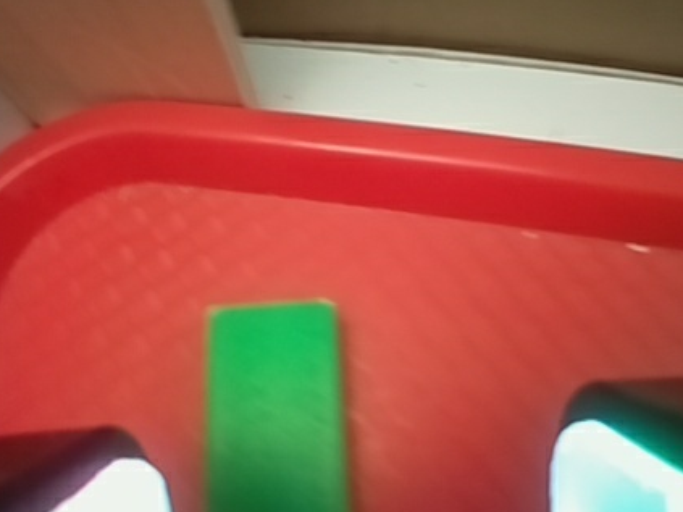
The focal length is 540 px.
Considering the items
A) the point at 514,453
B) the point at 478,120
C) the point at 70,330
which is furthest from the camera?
the point at 478,120

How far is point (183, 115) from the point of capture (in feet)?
0.46

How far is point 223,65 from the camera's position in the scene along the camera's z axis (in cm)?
13.2

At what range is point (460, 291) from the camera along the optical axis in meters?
0.13

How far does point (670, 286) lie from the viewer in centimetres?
13.0

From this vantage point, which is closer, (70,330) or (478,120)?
(70,330)

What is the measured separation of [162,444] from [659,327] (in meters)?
0.12

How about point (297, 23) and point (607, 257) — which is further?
point (297, 23)

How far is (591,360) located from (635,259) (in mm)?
30

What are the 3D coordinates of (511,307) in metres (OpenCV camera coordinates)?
(0.042, 0.013, 0.131)

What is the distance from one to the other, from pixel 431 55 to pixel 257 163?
72 millimetres

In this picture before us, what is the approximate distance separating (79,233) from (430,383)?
0.340ft

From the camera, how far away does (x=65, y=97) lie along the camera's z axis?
0.15 metres

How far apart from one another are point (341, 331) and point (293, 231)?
0.03 meters

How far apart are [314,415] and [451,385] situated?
0.04m

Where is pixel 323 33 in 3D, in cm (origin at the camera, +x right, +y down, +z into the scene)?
(-0.6, -7.3, 17.5)

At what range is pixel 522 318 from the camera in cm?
13.0

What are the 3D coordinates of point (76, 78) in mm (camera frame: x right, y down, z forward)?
(-72, -48, 145)

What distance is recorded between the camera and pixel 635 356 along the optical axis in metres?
0.12

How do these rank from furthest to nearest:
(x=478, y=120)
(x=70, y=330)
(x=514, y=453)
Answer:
(x=478, y=120) > (x=70, y=330) > (x=514, y=453)

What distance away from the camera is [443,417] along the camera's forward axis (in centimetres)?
12.3

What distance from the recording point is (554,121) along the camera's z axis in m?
0.16

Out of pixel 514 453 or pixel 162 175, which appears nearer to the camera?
pixel 514 453
